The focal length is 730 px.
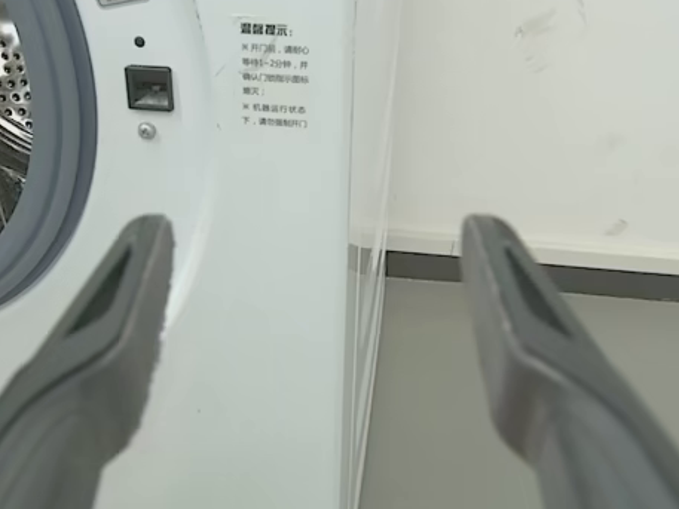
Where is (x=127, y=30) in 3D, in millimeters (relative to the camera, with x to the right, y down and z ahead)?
(-100, -105, 333)

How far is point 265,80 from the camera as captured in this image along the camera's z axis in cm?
31.6

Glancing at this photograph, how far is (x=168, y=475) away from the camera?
463mm

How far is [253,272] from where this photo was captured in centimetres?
37.1

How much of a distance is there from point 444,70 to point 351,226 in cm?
61.1

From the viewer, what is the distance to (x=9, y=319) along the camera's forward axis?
0.441 m

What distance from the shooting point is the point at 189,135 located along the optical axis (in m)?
0.354

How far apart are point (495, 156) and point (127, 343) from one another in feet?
3.031

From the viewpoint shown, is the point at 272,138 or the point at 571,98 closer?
the point at 272,138

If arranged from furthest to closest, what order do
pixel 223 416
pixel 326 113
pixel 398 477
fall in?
pixel 398 477 > pixel 223 416 > pixel 326 113

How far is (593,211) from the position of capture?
38.97 inches

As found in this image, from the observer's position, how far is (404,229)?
1041 millimetres

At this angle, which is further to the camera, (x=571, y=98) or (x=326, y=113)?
(x=571, y=98)

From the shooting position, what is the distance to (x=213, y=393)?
1.376 feet

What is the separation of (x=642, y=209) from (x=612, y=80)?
184mm

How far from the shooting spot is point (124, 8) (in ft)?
1.073

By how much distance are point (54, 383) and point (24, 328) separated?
39.8cm

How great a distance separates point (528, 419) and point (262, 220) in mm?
273

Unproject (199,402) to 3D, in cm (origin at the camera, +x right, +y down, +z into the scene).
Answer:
(-8.0, 8.4, 42.5)

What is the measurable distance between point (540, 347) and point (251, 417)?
13.92 inches

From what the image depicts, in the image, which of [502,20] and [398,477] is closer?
[398,477]

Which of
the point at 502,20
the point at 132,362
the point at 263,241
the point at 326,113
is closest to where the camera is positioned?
the point at 132,362

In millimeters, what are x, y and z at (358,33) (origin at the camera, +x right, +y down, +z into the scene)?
(8, -97, 314)
